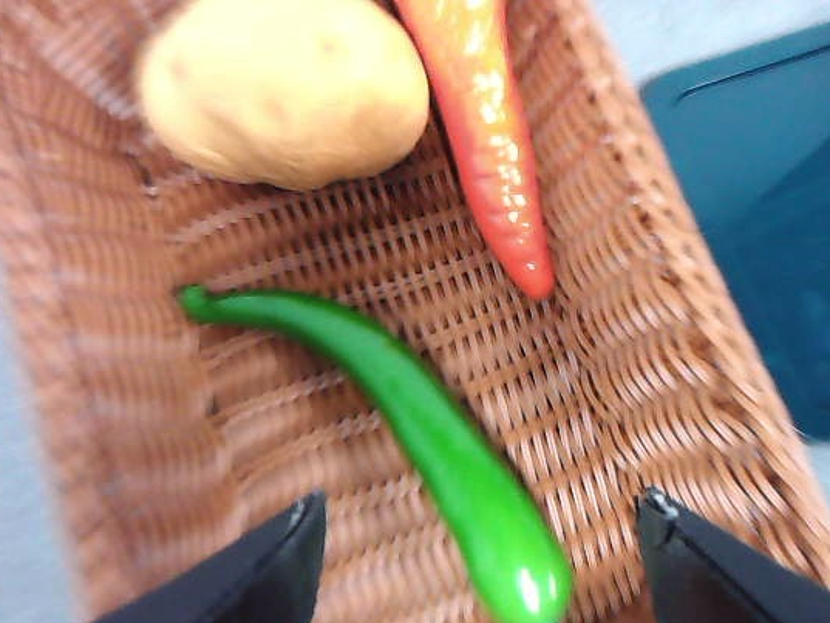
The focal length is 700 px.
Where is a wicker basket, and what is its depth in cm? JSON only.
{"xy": [645, 387], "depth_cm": 23.7}
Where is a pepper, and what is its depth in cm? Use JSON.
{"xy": [442, 439], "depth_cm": 22.1}
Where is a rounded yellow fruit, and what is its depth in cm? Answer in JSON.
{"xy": [280, 91], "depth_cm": 21.7}
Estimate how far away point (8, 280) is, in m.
0.200
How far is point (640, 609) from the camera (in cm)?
23.8
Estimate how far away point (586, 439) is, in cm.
25.4
